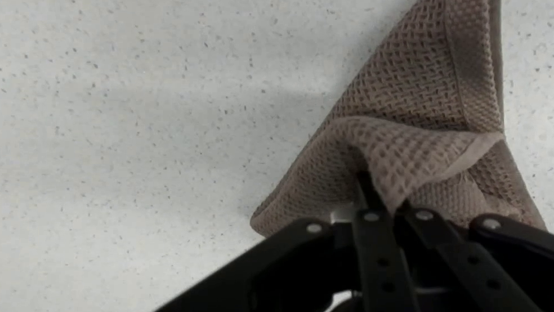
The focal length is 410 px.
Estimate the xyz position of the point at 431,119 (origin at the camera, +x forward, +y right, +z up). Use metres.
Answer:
(0.203, 0.079, 0.019)

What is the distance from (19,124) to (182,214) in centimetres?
13.6

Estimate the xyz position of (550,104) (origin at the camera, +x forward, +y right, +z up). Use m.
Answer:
(0.213, 0.149, 0.028)

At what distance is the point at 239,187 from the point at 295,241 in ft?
0.600

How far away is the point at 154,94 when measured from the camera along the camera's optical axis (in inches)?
10.68

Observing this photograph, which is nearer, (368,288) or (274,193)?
(368,288)

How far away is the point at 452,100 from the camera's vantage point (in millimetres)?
196

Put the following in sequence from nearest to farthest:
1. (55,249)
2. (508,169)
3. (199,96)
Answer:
(508,169)
(199,96)
(55,249)

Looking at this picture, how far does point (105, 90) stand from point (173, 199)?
92 mm

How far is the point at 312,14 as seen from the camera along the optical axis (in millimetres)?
221

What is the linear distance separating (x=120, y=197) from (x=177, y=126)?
3.46 inches

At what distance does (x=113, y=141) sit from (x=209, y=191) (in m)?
0.077

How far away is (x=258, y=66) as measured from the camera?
0.243m

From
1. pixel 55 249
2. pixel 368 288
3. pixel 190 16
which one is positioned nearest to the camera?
pixel 368 288

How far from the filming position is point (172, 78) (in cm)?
26.2

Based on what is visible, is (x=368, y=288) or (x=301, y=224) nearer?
(x=368, y=288)

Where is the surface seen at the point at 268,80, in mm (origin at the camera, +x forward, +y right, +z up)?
(246, -5, 45)

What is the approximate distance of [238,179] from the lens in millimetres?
289

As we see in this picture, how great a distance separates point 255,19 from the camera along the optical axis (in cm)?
23.0

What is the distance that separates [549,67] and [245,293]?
20.1 centimetres

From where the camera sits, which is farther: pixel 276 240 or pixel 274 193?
pixel 274 193

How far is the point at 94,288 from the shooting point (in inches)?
15.48

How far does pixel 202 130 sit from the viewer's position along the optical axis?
276 mm
